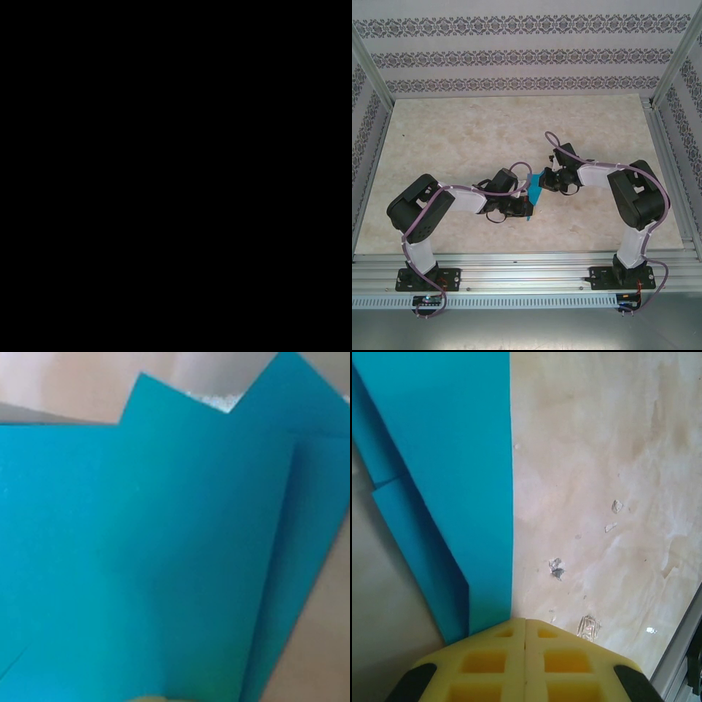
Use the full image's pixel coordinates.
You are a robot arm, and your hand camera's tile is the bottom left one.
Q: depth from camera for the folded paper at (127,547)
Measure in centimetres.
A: Maybe 9.0 centimetres.
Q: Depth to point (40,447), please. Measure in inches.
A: Depth: 3.7 inches.
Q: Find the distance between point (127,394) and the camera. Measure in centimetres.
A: Its depth is about 8.4 centimetres.
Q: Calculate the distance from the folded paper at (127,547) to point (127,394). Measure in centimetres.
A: My estimate is 2.4 centimetres.
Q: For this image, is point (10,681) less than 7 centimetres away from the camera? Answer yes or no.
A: no
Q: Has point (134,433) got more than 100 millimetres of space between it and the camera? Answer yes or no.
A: no
